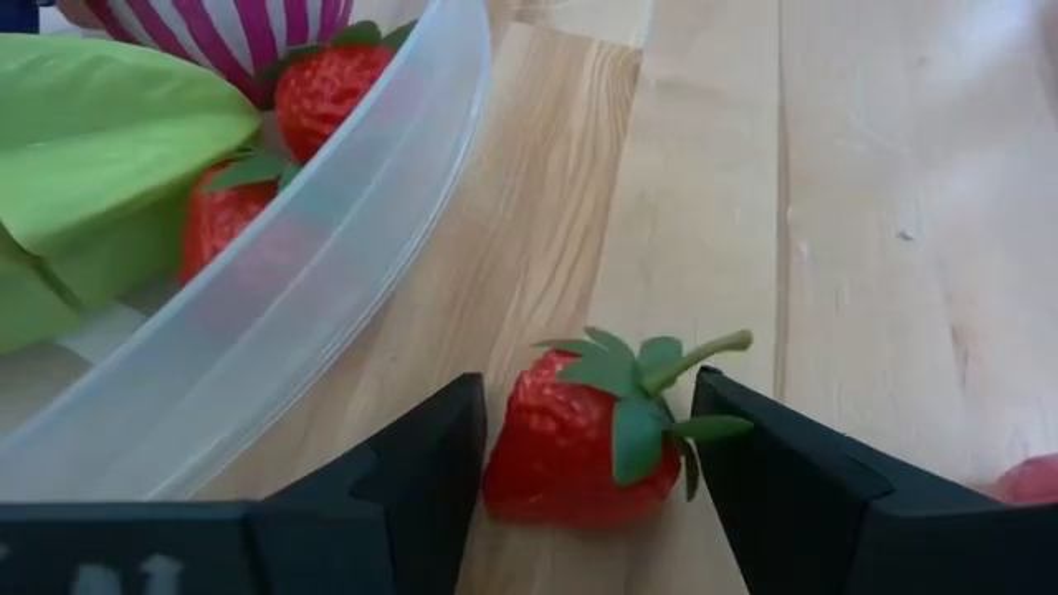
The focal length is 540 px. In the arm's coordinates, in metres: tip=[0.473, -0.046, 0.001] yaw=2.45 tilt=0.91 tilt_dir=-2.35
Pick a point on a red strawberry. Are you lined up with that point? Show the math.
Red strawberry: at (589, 438)
Spot straight below the gripper: (583, 396)
Offset right in the picture ≈ -0.003 m
Offset up in the picture ≈ -0.013 m
Picture right, in the arm's axes = (cos(yaw), sin(yaw)) = (cos(2.45), sin(2.45)) = (-0.770, 0.638)
Picture up, in the arm's axes = (-sin(yaw), cos(yaw)) = (-0.638, -0.770)
Move = offset right × picture right + offset up × picture up = -0.003 × (-0.770, 0.638) + (-0.013) × (-0.638, -0.770) = (0.011, 0.008) m
New position = tip + move = (0.473, -0.046) + (0.011, 0.008) = (0.484, -0.038) m
Length of the move = √(0.011² + 0.008²) = 0.014 m
Lined up (within 0.02 m)? 0.014 < 0.02, so yes
